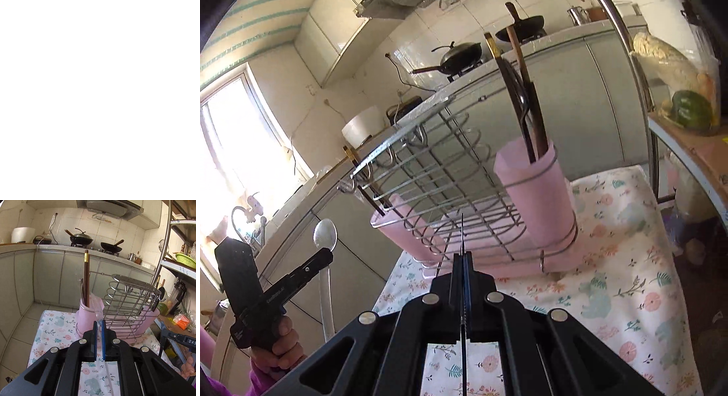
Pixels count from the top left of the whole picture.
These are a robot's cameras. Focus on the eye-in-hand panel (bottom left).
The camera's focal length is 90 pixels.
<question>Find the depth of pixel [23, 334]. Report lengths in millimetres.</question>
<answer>About 628 mm.</answer>
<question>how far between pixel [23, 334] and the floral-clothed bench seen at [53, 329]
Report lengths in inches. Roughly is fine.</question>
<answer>Roughly 27 in.</answer>
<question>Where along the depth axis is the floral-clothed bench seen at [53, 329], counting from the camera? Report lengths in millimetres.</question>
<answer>Estimated at 300 mm.</answer>
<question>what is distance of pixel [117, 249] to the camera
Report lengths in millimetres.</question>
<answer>1116 mm, roughly.</answer>
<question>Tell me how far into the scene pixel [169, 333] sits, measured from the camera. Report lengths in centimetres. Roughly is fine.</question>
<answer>Pixel [169, 333] sits about 17 cm away.</answer>
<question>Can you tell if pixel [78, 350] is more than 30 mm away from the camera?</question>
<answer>yes</answer>
